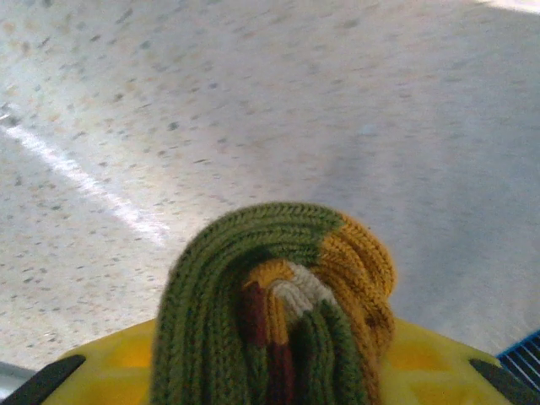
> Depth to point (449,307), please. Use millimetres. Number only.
415
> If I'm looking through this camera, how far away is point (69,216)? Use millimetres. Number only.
174
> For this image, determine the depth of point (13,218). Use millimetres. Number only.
164
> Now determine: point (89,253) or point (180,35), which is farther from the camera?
point (89,253)
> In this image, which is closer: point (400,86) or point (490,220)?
point (400,86)
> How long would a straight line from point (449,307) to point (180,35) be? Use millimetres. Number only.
434
